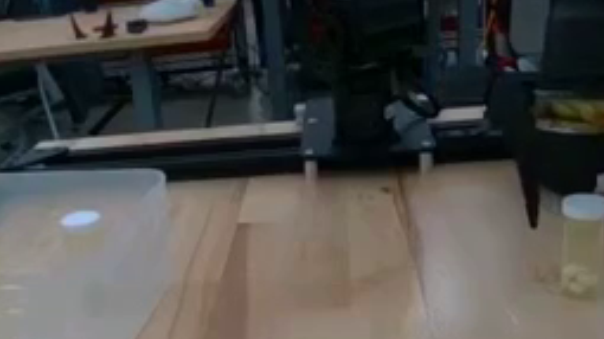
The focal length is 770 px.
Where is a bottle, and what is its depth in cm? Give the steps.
Pixel: (583, 207)
Edge pixels: (586, 195), (586, 297)
Span in the image = 297 − 195 = 102 px
True span ≈ 6.5 cm
Distance from the camera = focal length × true span / span in the image = 770 × 6.5 / 102 = 49.1 cm
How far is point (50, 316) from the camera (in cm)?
46.6
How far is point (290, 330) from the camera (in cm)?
48.4
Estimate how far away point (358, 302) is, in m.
0.506
